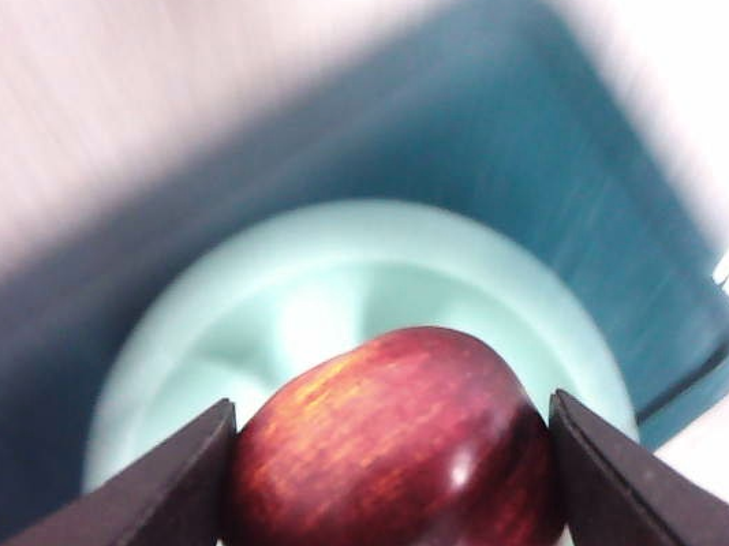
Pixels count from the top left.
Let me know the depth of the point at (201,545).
~10.2 cm
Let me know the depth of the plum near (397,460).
~9.4 cm
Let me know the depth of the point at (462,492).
~9.3 cm
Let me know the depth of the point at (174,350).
~19.4 cm
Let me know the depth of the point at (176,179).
~19.9 cm
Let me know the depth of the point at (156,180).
~19.9 cm
